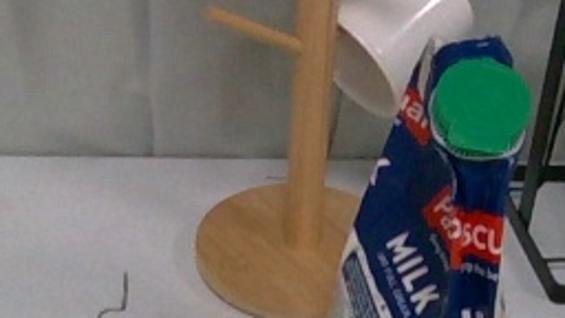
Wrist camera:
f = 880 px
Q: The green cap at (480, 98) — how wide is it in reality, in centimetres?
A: 3.0 centimetres
